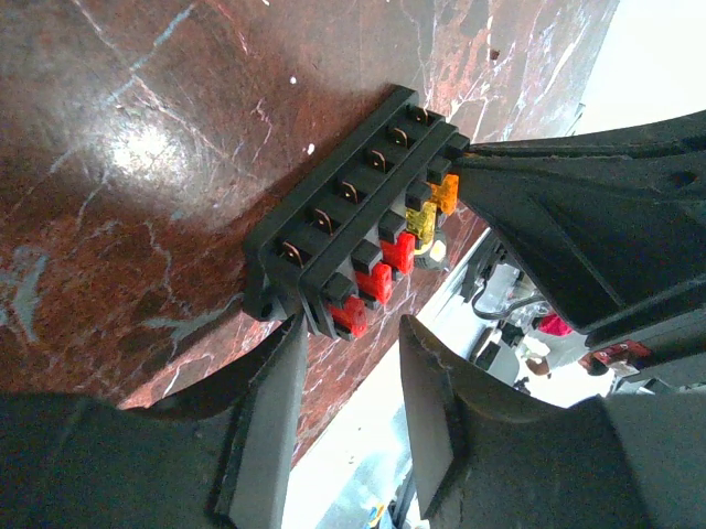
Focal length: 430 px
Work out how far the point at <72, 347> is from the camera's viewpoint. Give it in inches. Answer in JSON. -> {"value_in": 3.9}
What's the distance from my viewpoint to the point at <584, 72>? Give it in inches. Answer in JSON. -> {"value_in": 19.7}
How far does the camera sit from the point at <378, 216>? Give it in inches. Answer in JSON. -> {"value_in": 5.5}
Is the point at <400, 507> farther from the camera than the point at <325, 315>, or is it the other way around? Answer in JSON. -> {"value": "point at <400, 507>"}
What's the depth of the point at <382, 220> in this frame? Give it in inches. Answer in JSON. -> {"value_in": 5.6}
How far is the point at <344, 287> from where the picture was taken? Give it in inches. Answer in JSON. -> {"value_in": 5.1}
